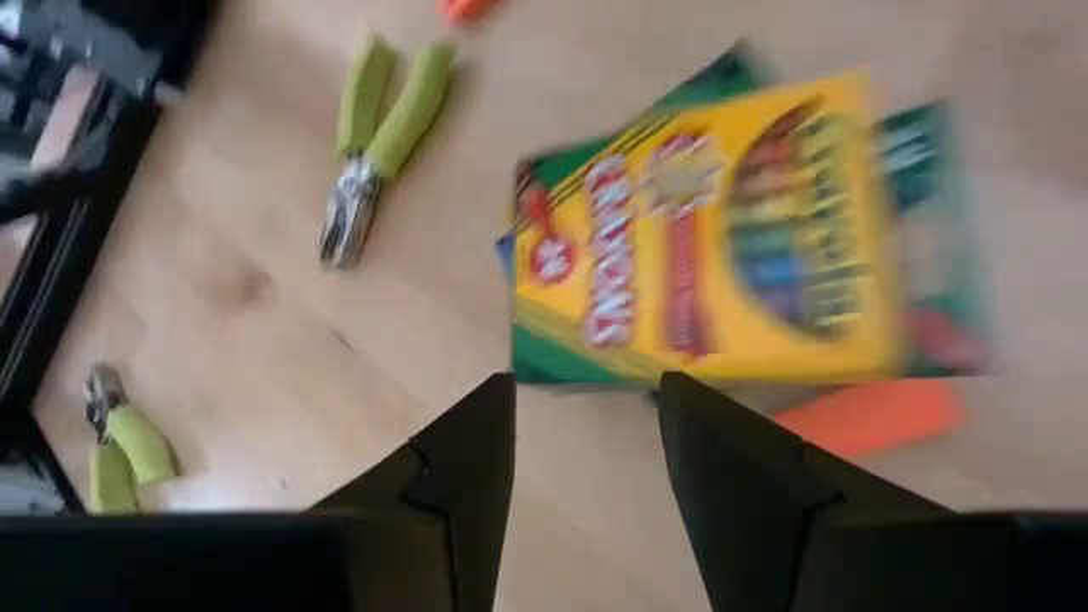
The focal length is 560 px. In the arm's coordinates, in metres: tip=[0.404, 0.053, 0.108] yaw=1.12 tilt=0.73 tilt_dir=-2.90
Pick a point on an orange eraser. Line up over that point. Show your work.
Orange eraser: at (878, 415)
Spot straight below the gripper: (718, 399)
Gap right in the picture ≈ 0.050 m
Gap up in the picture ≈ -0.006 m
Picture right, in the arm's axes = (cos(yaw), sin(yaw)) = (cos(1.12), sin(1.12)) = (0.436, 0.900)
Picture up, in the arm's axes = (-sin(yaw), cos(yaw)) = (-0.900, 0.436)
Move = gap right × picture right + gap up × picture up = 0.050 × (0.436, 0.900) + (-0.006) × (-0.900, 0.436) = (0.027, 0.042) m
Goal = tip + move = (0.404, 0.053) + (0.027, 0.042) = (0.431, 0.095) m
Length of the move = √(0.027² + 0.042²) = 0.050 m
Already lined up (within 0.02 m)? 0.050 ≥ 0.02, so no
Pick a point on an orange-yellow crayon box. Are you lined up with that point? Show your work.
Orange-yellow crayon box: at (704, 266)
Spot straight below the gripper: (718, 399)
Gap right in the picture ≈ 0.014 m (measured parallel to the ground, though from here the point appears left of the landing spot)
Gap up in the picture ≈ 0.032 m
Picture right, in the arm's axes = (cos(yaw), sin(yaw)) = (cos(1.12), sin(1.12)) = (0.436, 0.900)
Picture up, in the arm's axes = (-sin(yaw), cos(yaw)) = (-0.900, 0.436)
Move = gap right × picture right + gap up × picture up = 0.014 × (0.436, 0.900) + 0.032 × (-0.900, 0.436) = (-0.023, 0.027) m
Goal = tip + move = (0.404, 0.053) + (-0.023, 0.027) = (0.381, 0.080) m
Length of the move = √((-0.023)² + 0.027²) = 0.035 m
Lined up (within 0.02 m)? 0.035 ≥ 0.02, so no
